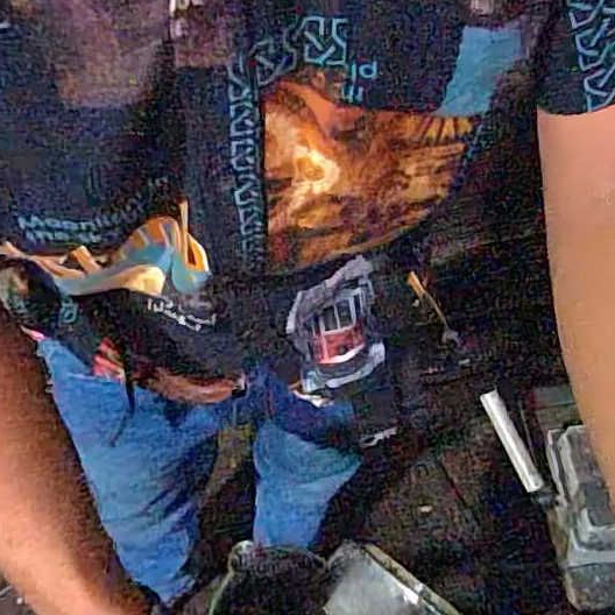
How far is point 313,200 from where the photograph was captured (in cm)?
30.1

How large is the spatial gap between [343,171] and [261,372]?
0.861 ft

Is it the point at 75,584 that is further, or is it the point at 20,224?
the point at 75,584

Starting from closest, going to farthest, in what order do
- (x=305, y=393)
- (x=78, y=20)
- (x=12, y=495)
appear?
1. (x=78, y=20)
2. (x=12, y=495)
3. (x=305, y=393)

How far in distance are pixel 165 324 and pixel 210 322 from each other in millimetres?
42

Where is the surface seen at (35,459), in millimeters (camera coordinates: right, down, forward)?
(-145, 81, 380)

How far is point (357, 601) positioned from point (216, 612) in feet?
0.423

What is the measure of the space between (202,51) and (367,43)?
0.058 meters

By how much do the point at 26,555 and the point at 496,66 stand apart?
0.339 meters

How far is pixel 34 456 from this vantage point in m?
0.380

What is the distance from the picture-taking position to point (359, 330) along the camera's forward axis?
1.647ft

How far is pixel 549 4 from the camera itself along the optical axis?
228 millimetres

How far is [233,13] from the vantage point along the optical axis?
214 mm

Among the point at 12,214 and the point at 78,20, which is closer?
the point at 78,20

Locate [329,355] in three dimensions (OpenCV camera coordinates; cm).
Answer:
(1.9, 3.5, 50.6)

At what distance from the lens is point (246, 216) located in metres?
0.291

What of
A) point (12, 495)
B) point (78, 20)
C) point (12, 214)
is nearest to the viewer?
point (78, 20)

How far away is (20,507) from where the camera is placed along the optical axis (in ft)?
1.211

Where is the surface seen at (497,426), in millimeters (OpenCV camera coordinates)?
(198, 121, 665)

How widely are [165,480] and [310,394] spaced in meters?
0.187

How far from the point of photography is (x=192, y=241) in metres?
0.308

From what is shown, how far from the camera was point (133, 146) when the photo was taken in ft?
0.832

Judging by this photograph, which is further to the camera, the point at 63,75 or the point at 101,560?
the point at 101,560
